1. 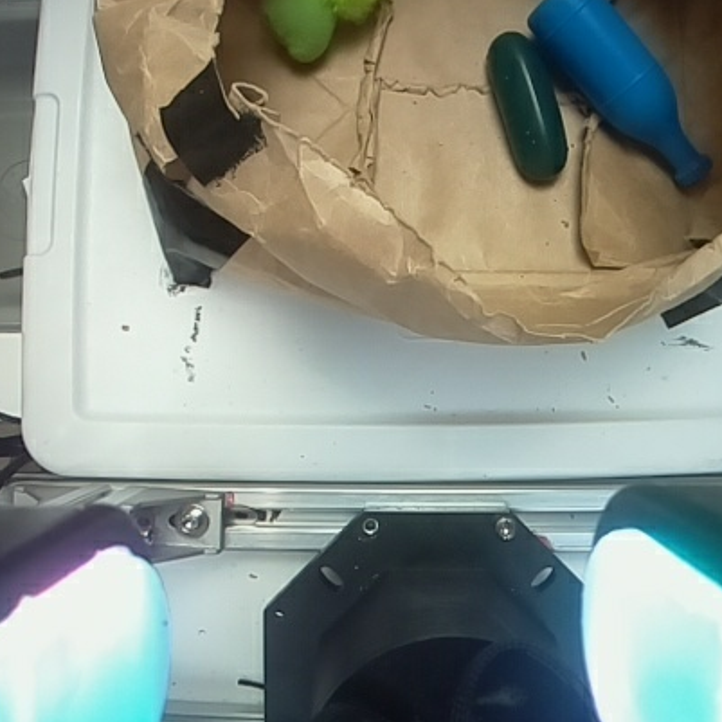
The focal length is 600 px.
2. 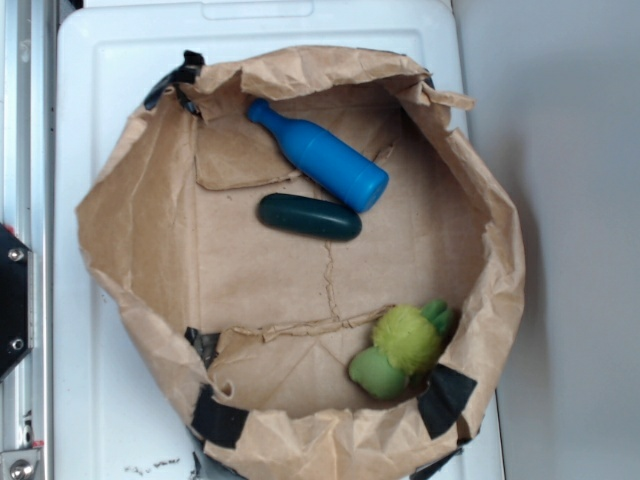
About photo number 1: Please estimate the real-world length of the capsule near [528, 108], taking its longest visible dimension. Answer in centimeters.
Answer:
7.5
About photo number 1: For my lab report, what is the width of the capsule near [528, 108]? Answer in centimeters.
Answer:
2.7
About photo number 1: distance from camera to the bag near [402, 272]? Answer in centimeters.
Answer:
16.4
